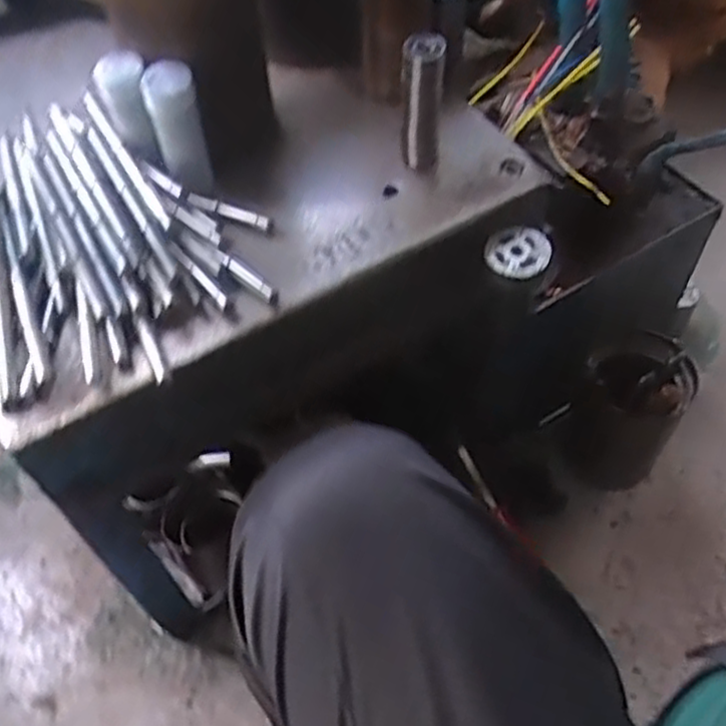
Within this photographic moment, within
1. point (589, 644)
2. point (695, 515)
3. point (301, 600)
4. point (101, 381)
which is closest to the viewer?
point (301, 600)

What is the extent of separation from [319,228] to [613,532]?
0.546 m

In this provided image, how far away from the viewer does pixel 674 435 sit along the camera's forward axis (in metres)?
0.945

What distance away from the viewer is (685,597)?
0.861 metres

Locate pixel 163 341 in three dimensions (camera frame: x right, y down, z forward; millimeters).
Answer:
(-144, -16, 551)

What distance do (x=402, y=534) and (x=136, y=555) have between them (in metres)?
0.381

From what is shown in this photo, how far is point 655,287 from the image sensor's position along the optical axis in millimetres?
861

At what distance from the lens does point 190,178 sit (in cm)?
60.4

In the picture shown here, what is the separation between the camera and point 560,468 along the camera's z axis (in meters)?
0.949

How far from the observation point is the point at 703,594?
0.860m

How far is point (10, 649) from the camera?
861mm

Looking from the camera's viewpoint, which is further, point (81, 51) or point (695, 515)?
point (695, 515)

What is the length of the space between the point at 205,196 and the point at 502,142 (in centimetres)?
25.7

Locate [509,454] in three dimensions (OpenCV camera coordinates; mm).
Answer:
(181, 113, 937)

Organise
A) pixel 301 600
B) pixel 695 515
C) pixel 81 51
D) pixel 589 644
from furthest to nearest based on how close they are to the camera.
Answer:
pixel 695 515 > pixel 81 51 > pixel 589 644 > pixel 301 600

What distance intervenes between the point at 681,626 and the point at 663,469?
0.630 feet

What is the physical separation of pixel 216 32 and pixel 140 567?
0.463m

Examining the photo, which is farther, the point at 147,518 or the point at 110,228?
the point at 147,518

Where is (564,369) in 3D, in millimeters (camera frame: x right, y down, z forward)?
(234, 8, 886)

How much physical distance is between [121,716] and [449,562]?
0.596 m

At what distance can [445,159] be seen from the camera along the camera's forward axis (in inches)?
25.08

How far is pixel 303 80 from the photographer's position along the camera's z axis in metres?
0.723
